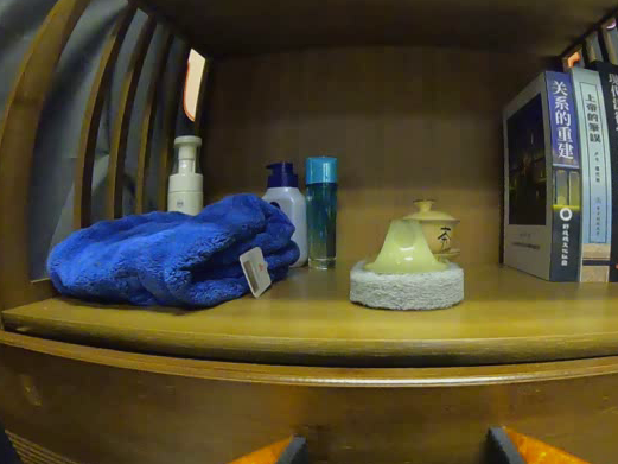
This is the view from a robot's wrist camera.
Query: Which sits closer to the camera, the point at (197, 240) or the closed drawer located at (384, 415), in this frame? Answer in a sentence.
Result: In this photo, of the point at (197, 240) and the closed drawer located at (384, 415), the one closer to the camera is the closed drawer located at (384, 415).
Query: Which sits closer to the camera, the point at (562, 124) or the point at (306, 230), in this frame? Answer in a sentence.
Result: In this photo, of the point at (562, 124) and the point at (306, 230), the one closer to the camera is the point at (562, 124).
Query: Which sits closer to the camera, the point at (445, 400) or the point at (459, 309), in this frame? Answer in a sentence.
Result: In this photo, of the point at (445, 400) and the point at (459, 309), the one closer to the camera is the point at (445, 400).
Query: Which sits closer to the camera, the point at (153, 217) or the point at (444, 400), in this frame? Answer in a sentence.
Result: In this photo, of the point at (153, 217) and the point at (444, 400), the one closer to the camera is the point at (444, 400).
